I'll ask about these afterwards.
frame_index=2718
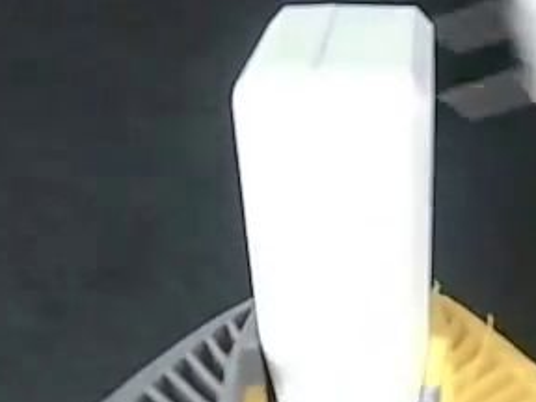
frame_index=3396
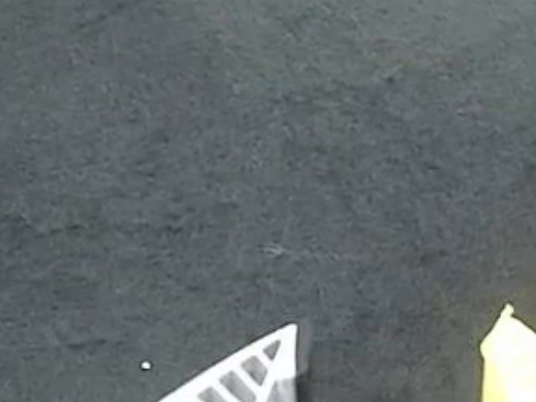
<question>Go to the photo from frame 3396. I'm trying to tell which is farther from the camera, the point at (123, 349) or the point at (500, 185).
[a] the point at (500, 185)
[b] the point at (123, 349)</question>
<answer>[a]</answer>
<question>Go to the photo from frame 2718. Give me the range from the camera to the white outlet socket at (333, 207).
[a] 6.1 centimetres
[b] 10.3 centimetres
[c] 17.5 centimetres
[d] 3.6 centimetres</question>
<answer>[b]</answer>
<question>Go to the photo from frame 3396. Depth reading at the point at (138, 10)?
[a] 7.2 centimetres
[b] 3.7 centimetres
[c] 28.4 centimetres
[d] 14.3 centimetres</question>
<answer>[c]</answer>
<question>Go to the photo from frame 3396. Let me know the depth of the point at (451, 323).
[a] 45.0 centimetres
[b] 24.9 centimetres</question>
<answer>[b]</answer>
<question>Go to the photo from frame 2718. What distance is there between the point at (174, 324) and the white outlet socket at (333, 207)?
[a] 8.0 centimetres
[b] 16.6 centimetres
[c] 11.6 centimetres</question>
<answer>[a]</answer>
